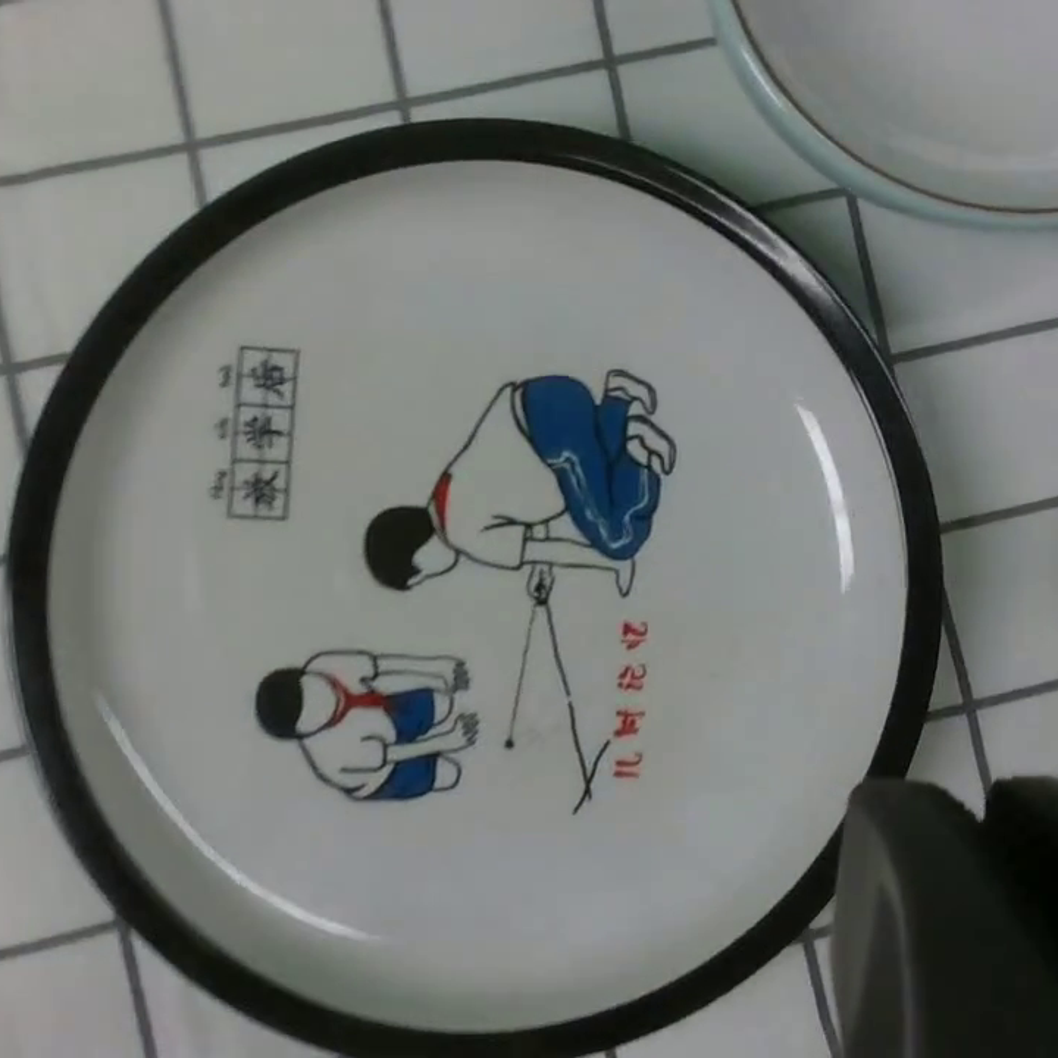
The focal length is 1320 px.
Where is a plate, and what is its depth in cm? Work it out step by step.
Pixel: (473, 548)
Endpoints: (11, 600), (940, 576)
Apparent span = √((940 − 11)² + (600 − 576)²) = 929 px
True span ≈ 18.5 cm
Distance = focal length × true span ÷ apparent span = 1320 × 18.5 ÷ 929 = 26.3 cm
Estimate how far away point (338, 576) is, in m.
0.278
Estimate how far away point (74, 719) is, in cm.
26.3
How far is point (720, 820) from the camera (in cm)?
28.1
